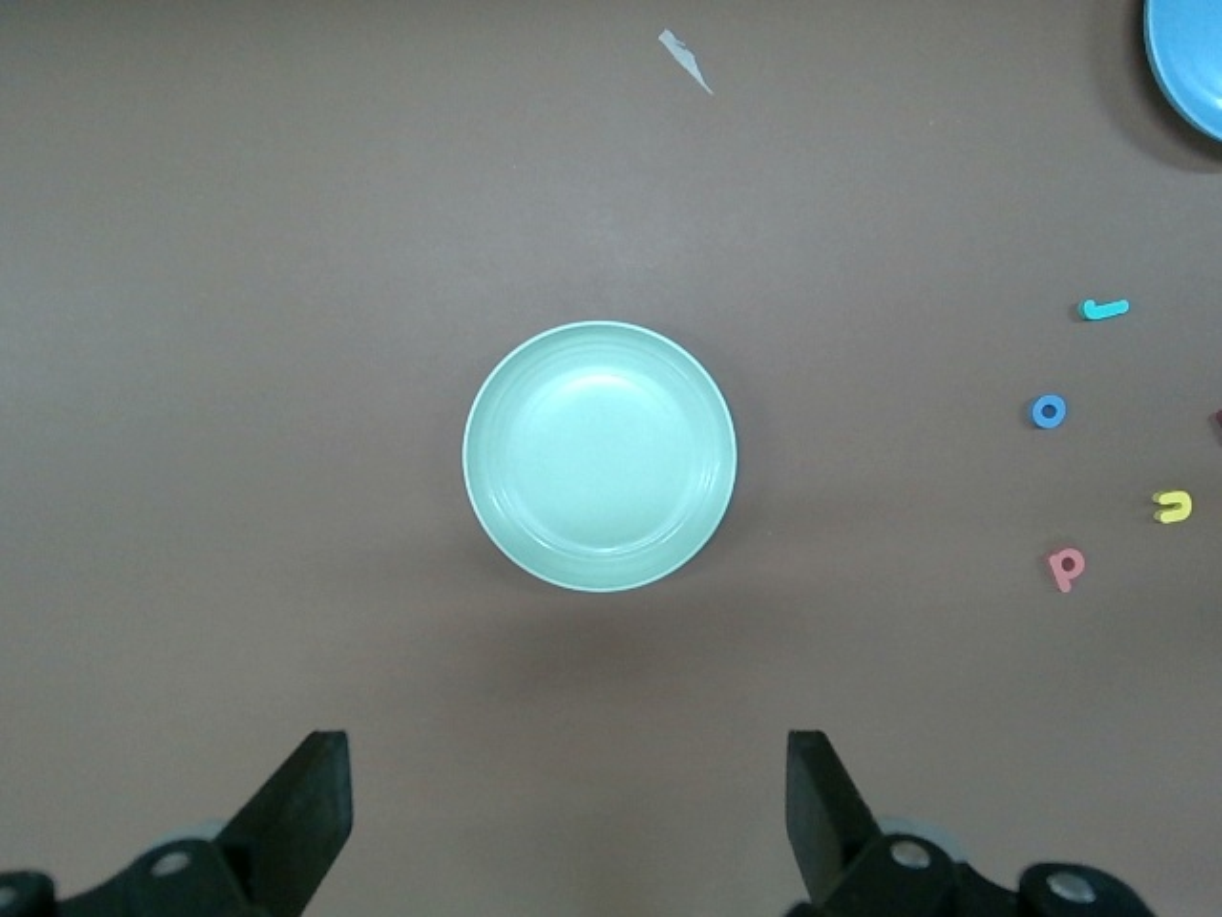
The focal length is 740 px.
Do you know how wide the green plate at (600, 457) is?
~19.5 cm
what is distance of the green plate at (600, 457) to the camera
~55.2 cm
